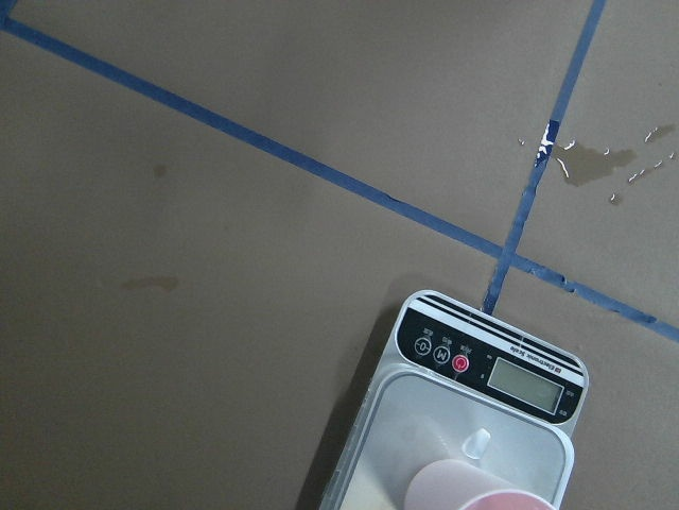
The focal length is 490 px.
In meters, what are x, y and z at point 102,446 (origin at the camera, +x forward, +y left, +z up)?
(0.331, 0.160, -0.127)

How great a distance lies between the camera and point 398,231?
0.367 meters

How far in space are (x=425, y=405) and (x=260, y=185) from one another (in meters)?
0.192

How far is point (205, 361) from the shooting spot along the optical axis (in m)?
0.343

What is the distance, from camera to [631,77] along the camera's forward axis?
40.2cm

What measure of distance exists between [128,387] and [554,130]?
1.212 ft

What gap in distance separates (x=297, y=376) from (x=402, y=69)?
0.794 feet

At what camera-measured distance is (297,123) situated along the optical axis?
1.192ft

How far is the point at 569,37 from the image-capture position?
0.397 m

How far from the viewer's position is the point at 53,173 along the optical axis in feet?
1.112

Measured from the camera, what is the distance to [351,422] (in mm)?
353

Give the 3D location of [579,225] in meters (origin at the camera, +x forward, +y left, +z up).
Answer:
(0.387, -0.188, 0.025)

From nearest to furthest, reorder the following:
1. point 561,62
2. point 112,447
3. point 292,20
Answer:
1. point 112,447
2. point 292,20
3. point 561,62

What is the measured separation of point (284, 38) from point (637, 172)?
297mm

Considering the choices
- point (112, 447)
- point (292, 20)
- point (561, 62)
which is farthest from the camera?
point (561, 62)

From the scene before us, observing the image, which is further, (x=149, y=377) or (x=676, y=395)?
(x=676, y=395)

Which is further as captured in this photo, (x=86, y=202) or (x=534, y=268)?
(x=534, y=268)

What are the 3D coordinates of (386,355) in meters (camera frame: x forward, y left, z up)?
(0.343, -0.032, -0.068)

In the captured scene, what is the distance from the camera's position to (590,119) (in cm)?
39.5

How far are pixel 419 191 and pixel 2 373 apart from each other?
0.314 meters

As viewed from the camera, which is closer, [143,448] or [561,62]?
[143,448]

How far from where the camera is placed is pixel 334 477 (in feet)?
1.098

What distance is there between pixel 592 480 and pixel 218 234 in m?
0.337
